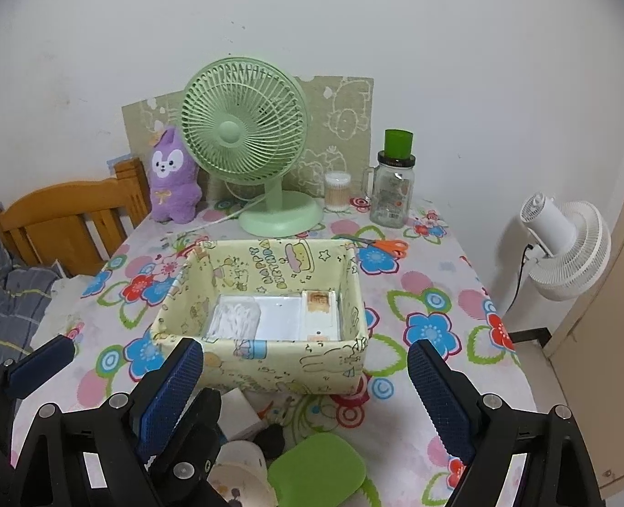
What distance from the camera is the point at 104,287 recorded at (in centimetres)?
41.3

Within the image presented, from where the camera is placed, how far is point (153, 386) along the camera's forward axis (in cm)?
7.5

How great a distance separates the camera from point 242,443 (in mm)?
210

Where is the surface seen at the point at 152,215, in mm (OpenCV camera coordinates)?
(-377, -94, 588)

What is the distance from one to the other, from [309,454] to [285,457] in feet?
0.074

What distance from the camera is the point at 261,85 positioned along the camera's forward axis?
33.2 centimetres

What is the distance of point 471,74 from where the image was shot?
0.470m

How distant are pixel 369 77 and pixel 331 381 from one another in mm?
565

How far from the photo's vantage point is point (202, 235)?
1.767 ft

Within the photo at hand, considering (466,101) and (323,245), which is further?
(466,101)

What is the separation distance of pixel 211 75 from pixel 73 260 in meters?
0.870

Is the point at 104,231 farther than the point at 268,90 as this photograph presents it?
Yes

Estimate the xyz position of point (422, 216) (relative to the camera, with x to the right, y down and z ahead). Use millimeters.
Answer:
(241, -81, 580)

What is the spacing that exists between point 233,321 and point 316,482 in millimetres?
212

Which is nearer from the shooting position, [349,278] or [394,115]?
[349,278]

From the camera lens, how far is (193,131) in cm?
38.3

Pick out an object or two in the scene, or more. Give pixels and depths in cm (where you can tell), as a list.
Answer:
- green desk fan (245, 136): 37.2 cm
- green rounded case (317, 475): 19.6 cm
- floral cloth (426, 290): 39.9 cm
- green cap (398, 144): 45.4 cm
- white pedestal fan (567, 244)
- yellow patterned storage box (279, 369): 23.2 cm

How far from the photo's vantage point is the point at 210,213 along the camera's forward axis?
0.611 meters
